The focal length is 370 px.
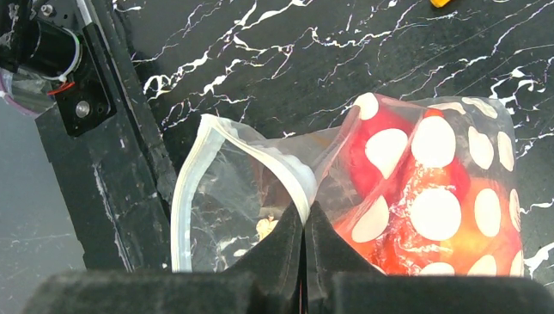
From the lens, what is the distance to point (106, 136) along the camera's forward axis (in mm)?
459

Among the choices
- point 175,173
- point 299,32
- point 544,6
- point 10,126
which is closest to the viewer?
point 544,6

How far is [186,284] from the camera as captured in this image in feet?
0.115

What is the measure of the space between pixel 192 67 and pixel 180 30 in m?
0.048

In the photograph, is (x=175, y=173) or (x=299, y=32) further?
(x=175, y=173)

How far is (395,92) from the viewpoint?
34.1cm

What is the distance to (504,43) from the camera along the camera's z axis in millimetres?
312

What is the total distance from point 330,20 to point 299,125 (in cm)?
11.0

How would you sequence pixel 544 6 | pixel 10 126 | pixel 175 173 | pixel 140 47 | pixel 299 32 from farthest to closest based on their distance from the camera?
pixel 10 126 → pixel 140 47 → pixel 175 173 → pixel 299 32 → pixel 544 6

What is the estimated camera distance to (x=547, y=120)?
294 mm

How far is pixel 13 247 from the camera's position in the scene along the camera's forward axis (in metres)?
0.490

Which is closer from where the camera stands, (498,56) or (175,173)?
(498,56)

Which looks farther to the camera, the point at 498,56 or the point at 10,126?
the point at 10,126

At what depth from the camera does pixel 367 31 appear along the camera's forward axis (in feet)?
1.172

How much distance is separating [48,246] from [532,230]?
1.706ft

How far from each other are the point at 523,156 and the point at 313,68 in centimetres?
20.8

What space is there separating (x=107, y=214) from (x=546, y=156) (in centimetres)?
45.0

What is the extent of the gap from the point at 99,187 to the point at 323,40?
0.306 metres

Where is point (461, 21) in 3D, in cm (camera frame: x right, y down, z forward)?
(16.9, -12.3, 32.7)

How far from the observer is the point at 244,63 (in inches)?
15.81

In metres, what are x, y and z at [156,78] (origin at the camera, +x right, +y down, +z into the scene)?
(-0.137, -0.090, 0.440)

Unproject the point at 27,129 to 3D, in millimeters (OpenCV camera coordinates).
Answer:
(-319, -35, 503)

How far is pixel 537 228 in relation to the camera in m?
0.288
